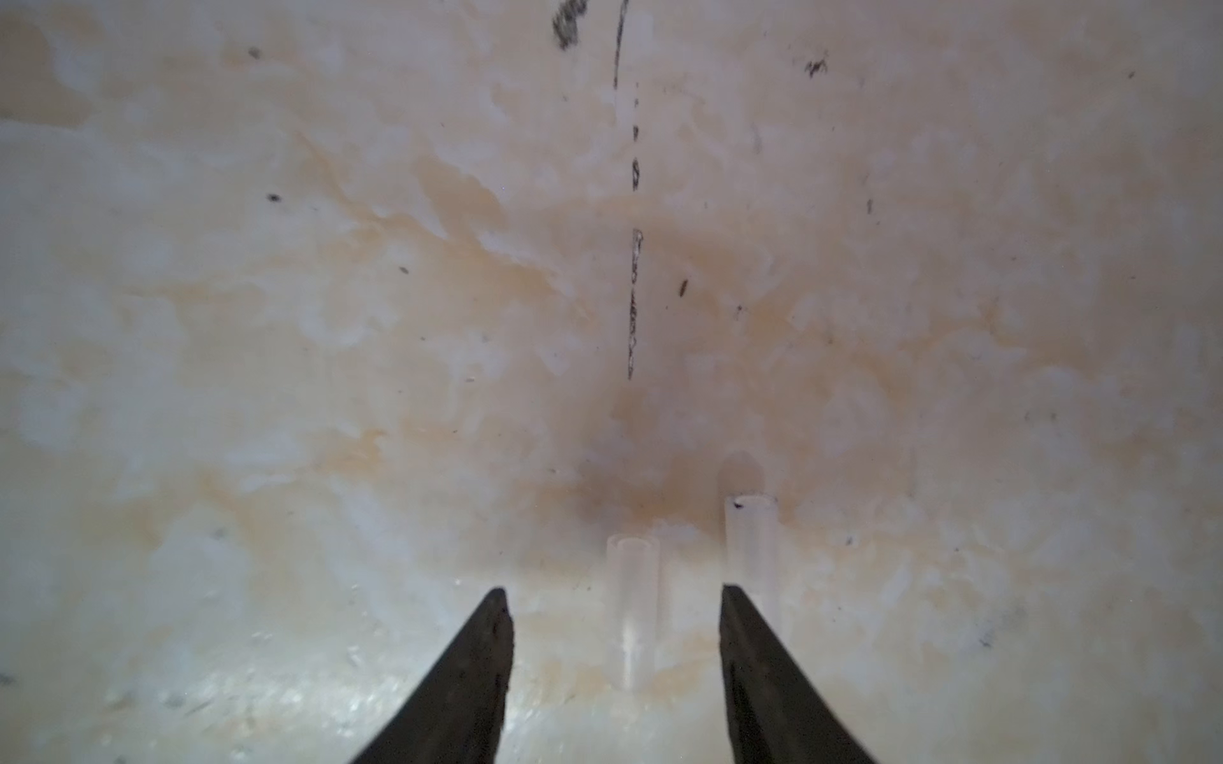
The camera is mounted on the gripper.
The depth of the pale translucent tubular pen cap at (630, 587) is 0.131 metres.
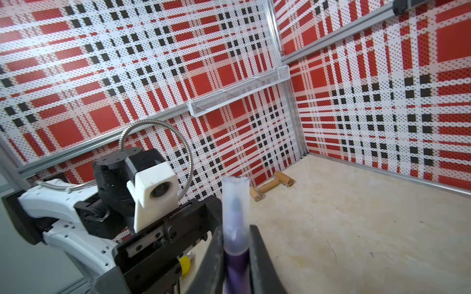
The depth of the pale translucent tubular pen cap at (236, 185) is 0.078 metres.
